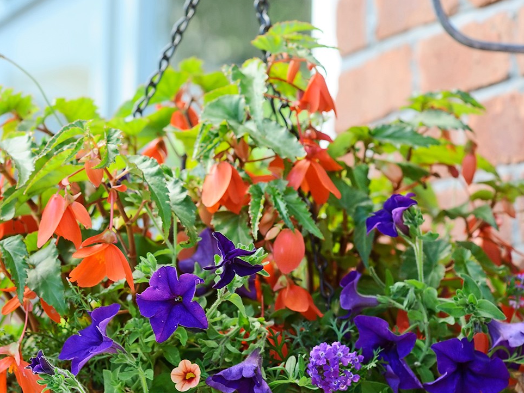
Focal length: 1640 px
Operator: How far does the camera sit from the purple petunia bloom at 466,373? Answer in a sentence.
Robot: In camera coordinates, the purple petunia bloom at 466,373 has a depth of 1.49 m.
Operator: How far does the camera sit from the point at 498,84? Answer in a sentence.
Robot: In camera coordinates, the point at 498,84 has a depth of 1.97 m.
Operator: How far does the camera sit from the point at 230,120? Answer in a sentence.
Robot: In camera coordinates, the point at 230,120 has a depth of 1.56 m.
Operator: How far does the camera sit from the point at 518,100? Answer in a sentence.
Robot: In camera coordinates, the point at 518,100 has a depth of 1.94 m.
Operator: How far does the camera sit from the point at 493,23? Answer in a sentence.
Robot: In camera coordinates, the point at 493,23 has a depth of 2.00 m.
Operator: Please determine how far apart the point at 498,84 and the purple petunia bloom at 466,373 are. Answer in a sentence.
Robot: The purple petunia bloom at 466,373 lies at a distance from the point at 498,84 of about 0.60 m.
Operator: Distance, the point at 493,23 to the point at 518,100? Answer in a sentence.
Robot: Taking depth into account, the point at 493,23 and the point at 518,100 are 0.12 m apart.
